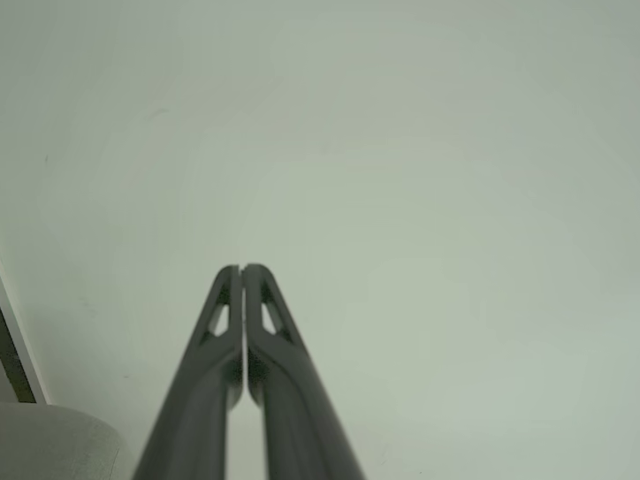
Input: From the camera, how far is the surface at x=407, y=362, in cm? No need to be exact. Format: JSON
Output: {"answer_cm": 91}
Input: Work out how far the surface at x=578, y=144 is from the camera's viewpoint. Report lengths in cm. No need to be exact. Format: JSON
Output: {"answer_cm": 70}
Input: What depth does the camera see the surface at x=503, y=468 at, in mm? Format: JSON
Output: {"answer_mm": 1162}
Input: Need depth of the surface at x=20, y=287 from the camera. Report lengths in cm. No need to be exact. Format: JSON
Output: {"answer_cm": 70}
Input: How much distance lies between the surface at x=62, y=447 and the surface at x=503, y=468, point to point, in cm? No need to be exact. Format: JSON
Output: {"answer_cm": 105}
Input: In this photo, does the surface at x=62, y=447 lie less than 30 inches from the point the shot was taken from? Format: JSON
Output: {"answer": true}
